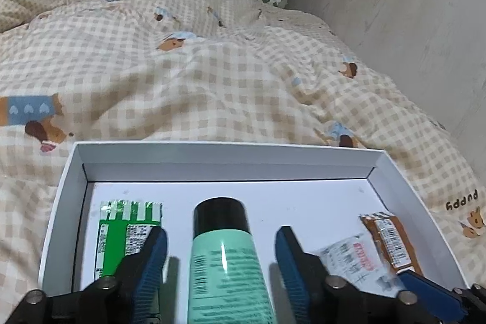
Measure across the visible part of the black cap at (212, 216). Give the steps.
Physical size ≈ 2.8 cm
Opposite edges: (194, 218), (245, 214)
Size in pixels = √((245 - 194)² + (218 - 214)²) = 51 px
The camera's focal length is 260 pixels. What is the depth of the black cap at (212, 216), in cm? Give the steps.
Depth = focal length × physical size / size in pixels = 260 × 2.8 / 51 = 14.3 cm
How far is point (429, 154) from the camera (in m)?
0.219
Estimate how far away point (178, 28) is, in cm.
43.9
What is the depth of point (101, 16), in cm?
27.0
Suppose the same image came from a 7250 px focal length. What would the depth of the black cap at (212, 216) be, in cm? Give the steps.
Depth = focal length × physical size / size in pixels = 7250 × 2.8 / 51 = 398.0 cm
